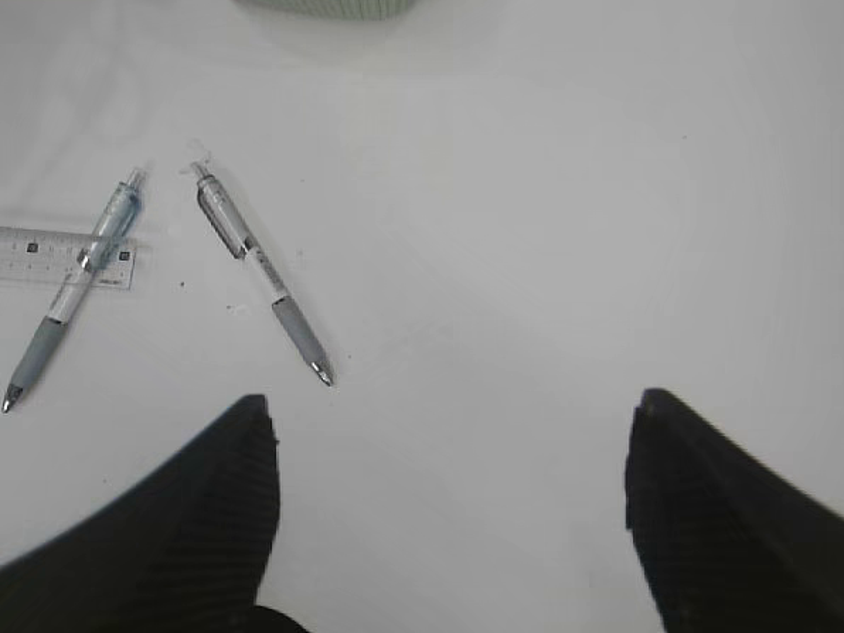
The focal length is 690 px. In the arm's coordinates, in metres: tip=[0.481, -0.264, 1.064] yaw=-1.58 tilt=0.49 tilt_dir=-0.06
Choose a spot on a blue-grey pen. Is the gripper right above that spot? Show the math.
Blue-grey pen: at (215, 201)
Spot straight below the gripper: (427, 339)
Offset right in the image ≈ -0.120 m
Offset up in the image ≈ 0.080 m
Image right, in the arm's axes = (cos(yaw), sin(yaw)) = (cos(-1.58), sin(-1.58)) = (-0.009, -1.000)
Image up, in the arm's axes = (-sin(yaw), cos(yaw)) = (1.000, -0.009)
Move = offset right · image right + offset up · image up = -0.120 · (-0.009, -1.000) + 0.080 · (1.000, -0.009) = (0.081, 0.119) m
Target = tip + move = (0.481, -0.264) + (0.081, 0.119) = (0.562, -0.145) m
Length of the move = √(0.081² + 0.119²) = 0.144 m
Lined up (within 0.02 m)? 0.144 ≥ 0.02, so no
